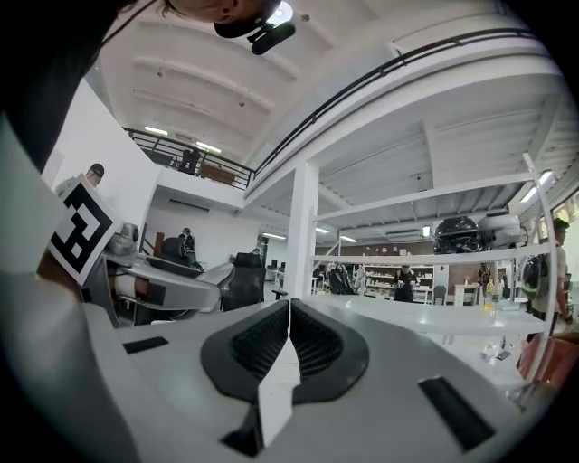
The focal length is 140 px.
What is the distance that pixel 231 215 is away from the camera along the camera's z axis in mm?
4310

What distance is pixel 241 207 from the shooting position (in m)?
3.513

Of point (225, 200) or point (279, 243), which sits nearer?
point (225, 200)

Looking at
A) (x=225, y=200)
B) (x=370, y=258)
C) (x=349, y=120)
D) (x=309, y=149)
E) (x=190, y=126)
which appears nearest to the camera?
(x=370, y=258)

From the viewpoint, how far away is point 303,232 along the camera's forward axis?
1462 mm

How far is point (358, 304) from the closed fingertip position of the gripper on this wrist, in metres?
1.309

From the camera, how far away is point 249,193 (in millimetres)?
3269

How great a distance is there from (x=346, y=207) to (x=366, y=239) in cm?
290.1

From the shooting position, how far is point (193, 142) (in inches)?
185.33

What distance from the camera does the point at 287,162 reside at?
2017 millimetres

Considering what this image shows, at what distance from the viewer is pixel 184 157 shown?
2.885 m

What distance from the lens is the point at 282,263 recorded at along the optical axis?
627.5cm

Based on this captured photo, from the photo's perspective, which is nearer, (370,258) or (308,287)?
(370,258)

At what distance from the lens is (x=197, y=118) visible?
4007 millimetres

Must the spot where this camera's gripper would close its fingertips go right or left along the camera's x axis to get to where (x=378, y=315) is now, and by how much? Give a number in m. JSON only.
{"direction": "right", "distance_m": 0.641}

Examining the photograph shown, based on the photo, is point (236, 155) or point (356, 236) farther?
point (236, 155)

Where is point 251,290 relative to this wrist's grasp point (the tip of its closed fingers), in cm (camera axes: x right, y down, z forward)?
(-45.7, 63.8, 142.0)

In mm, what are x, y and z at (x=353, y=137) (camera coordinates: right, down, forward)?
(646, -973, 1167)

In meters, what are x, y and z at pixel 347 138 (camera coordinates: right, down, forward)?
(0.595, -0.971, 1.192)

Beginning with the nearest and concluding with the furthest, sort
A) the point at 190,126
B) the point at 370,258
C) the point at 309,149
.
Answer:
the point at 370,258
the point at 309,149
the point at 190,126

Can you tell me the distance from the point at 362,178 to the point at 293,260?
1.888 m

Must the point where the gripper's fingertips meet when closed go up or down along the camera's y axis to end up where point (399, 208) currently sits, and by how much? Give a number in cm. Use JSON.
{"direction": "up", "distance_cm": 25.0}

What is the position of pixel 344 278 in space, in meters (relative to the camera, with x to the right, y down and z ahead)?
(0.642, 0.539, 1.522)

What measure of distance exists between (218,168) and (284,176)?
240.6 cm

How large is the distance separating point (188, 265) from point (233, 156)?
648.8 cm

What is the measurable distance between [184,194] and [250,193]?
70.73 inches

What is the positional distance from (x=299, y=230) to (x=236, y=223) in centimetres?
352.2
